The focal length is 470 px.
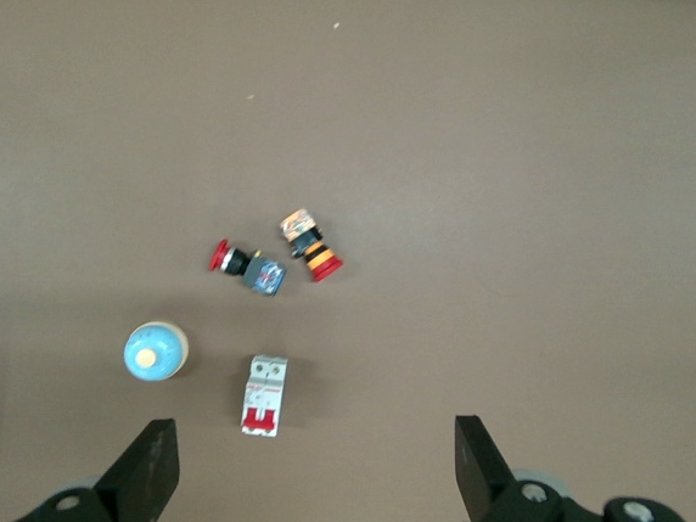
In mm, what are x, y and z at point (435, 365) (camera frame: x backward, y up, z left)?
(-546, -121, -100)

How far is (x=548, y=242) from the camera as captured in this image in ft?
1.812

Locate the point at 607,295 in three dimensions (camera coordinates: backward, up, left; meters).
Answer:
(-0.559, -0.041, -0.310)

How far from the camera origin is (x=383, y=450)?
1.784 ft

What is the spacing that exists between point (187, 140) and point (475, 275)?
0.360m

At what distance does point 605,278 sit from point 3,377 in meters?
0.693

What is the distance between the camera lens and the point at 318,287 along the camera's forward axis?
0.535 meters

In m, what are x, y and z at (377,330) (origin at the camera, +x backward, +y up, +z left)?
(-0.540, -0.079, -0.034)

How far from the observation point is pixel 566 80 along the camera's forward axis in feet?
1.803

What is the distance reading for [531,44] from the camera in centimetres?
54.6

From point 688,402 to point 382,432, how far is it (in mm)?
375

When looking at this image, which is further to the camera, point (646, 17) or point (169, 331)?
point (646, 17)

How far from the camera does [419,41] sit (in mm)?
536

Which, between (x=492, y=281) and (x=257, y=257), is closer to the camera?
(x=257, y=257)

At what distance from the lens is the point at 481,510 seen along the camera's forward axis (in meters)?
0.119

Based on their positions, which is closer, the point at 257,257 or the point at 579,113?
the point at 257,257

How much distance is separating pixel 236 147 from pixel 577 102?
0.402 metres

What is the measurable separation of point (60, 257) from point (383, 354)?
1.230 ft

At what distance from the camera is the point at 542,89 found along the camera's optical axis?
54.8 cm

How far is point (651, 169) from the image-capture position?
22.04 inches

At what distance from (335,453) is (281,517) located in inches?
3.74
